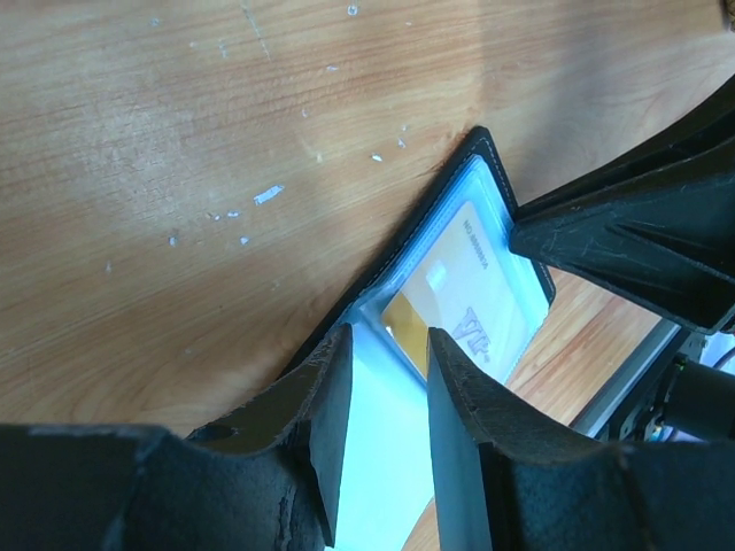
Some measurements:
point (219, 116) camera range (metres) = 0.12
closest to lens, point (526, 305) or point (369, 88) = point (369, 88)
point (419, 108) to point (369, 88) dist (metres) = 0.02
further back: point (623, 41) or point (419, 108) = point (623, 41)
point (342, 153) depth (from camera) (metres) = 0.14
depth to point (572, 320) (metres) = 0.28
